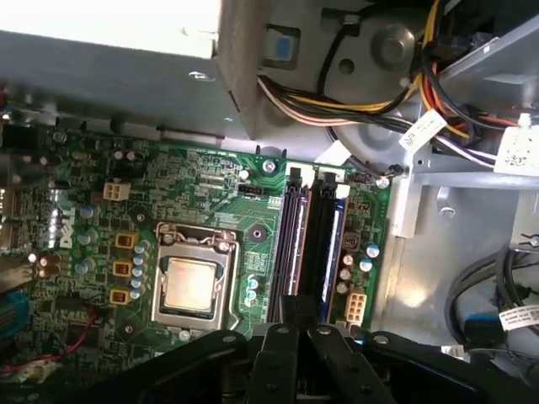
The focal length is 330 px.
<question>If this photo were flipped left-to-right, on which side would the square processor socket located at column 188, row 290 appear, left or right?</question>
<answer>right</answer>
<question>Which way, right or left, should the green motherboard located at column 157, row 237 be pushed, as seen from the camera, to bring it to the middle of the picture?</question>
<answer>right</answer>
